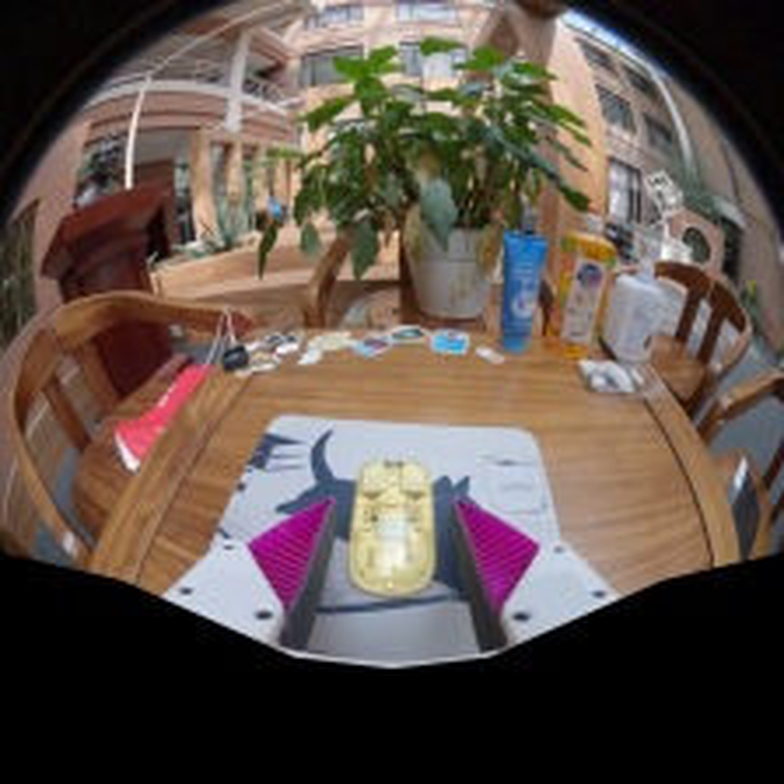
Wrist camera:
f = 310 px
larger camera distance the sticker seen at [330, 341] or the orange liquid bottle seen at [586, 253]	The sticker
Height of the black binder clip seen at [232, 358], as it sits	1.7 centimetres
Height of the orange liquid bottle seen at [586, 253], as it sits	19.0 centimetres
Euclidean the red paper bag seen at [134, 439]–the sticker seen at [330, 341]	43.4 centimetres
